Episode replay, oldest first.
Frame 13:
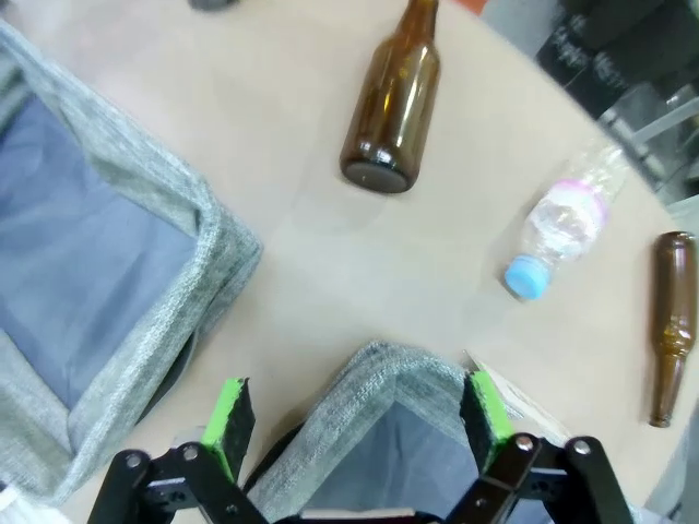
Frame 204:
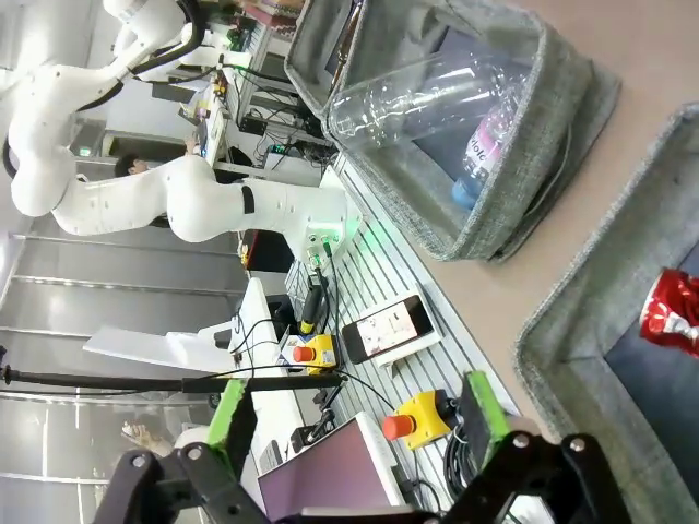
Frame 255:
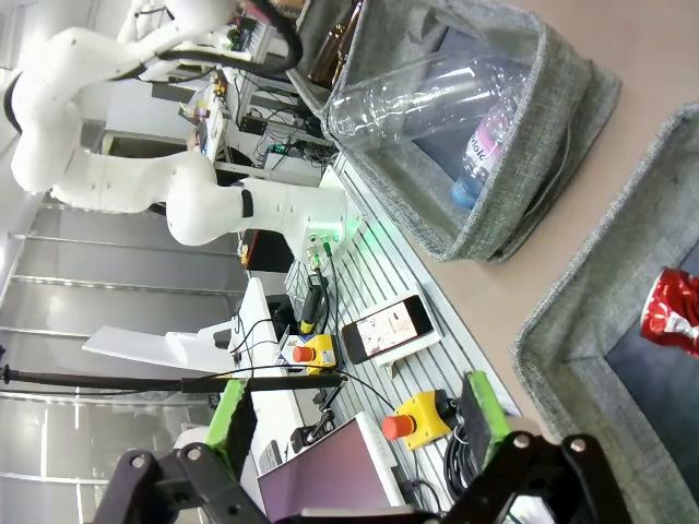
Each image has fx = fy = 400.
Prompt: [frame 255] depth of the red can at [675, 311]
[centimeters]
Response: about 18.0 cm

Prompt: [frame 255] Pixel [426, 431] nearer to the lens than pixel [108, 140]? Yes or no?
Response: yes

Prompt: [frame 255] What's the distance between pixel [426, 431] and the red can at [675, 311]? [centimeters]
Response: about 44.5 cm

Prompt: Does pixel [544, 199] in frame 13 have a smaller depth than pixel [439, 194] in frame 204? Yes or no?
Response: yes

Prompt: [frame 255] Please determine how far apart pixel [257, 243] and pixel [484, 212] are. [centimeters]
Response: about 226.3 cm

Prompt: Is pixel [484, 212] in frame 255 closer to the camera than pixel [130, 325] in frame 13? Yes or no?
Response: no

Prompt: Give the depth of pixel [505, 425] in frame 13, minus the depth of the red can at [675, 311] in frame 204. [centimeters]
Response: -7.9 cm

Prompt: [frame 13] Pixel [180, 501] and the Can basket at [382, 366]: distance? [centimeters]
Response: about 12.7 cm

